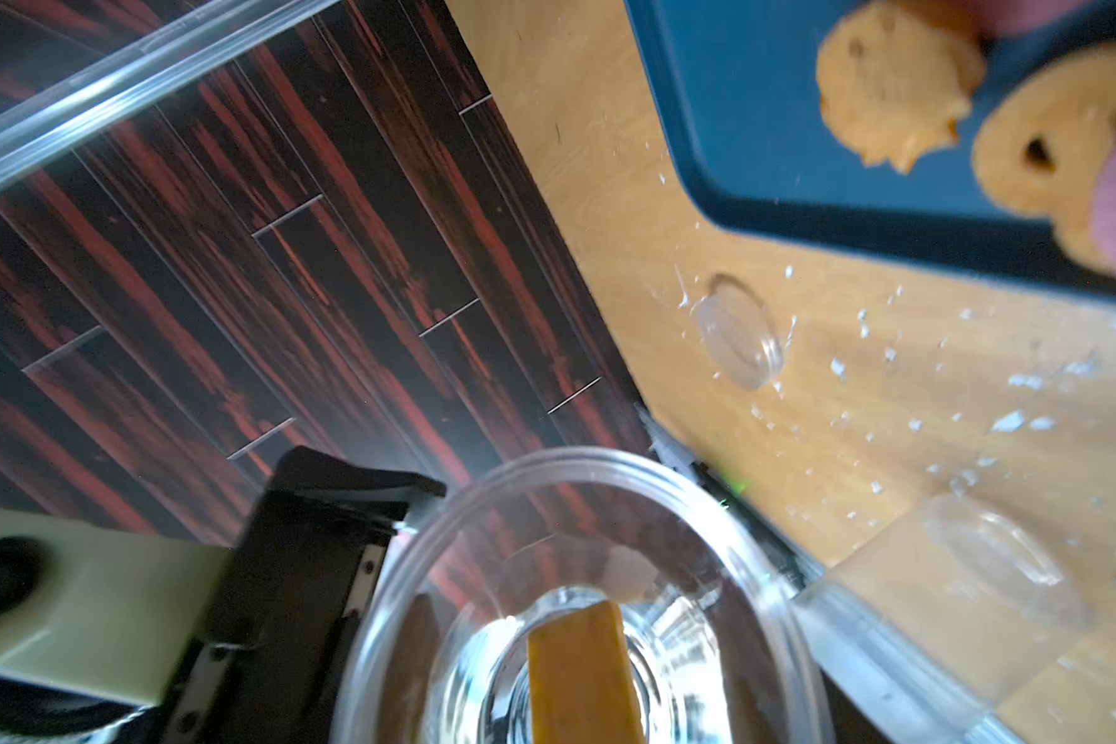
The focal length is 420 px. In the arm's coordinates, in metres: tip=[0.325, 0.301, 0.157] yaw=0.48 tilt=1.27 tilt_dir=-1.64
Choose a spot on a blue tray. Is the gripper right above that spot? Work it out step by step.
Blue tray: pixel (772, 179)
Where the gripper would land: (1040, 296)
Offset right in the image ≈ -0.078 m
Offset up in the image ≈ -0.066 m, after correcting for the viewing angle (in raw pixels, the point is above the landing spot)
Image right, in the arm's axes = (cos(yaw), sin(yaw)) = (cos(0.48), sin(0.48)) = (0.887, 0.462)
Image up, in the arm's axes = (-sin(yaw), cos(yaw)) = (-0.462, 0.887)
Move = offset right × image right + offset up × image up = -0.078 × (0.887, 0.462) + (-0.066) × (-0.462, 0.887) = (-0.039, -0.095) m
New position = tip + move = (0.325, 0.301) + (-0.039, -0.095) = (0.286, 0.206) m
Length of the move = √((-0.039)² + (-0.095)²) = 0.103 m
Lined up (within 0.02 m)? 0.103 ≥ 0.02, so no
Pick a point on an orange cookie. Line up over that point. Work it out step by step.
Orange cookie: pixel (898, 58)
Where the gripper would land: (1040, 296)
Offset right in the image ≈ -0.065 m
Offset up in the image ≈ 0.011 m
Image right, in the arm's axes = (cos(yaw), sin(yaw)) = (cos(0.48), sin(0.48)) = (0.887, 0.462)
Image up, in the arm's axes = (-sin(yaw), cos(yaw)) = (-0.462, 0.887)
Move = offset right × image right + offset up × image up = -0.065 × (0.887, 0.462) + 0.011 × (-0.462, 0.887) = (-0.063, -0.020) m
New position = tip + move = (0.325, 0.301) + (-0.063, -0.020) = (0.262, 0.281) m
Length of the move = √((-0.063)² + (-0.020)²) = 0.066 m
Lined up to begin with (within 0.02 m)? 0.066 ≥ 0.02, so no
